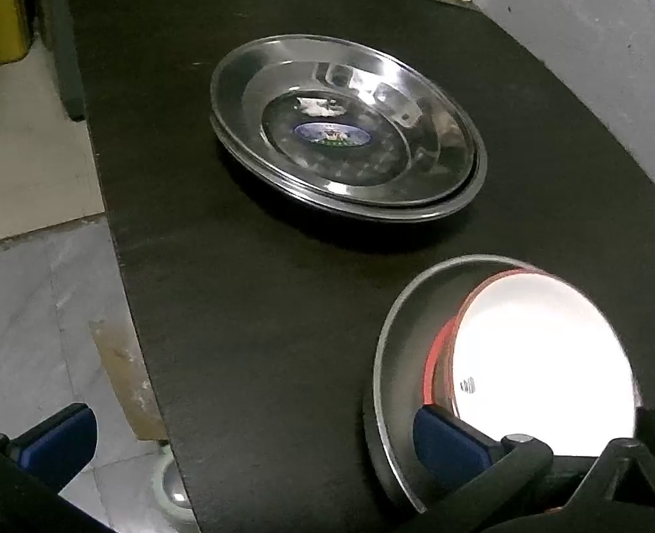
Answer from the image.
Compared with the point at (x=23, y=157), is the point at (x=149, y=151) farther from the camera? No
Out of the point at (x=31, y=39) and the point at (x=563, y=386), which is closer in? point at (x=563, y=386)
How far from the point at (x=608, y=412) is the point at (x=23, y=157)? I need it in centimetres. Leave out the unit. 148.1
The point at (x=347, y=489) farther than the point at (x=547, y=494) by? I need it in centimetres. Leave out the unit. 10.4
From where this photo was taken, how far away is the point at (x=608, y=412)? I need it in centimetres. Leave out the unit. 16.3
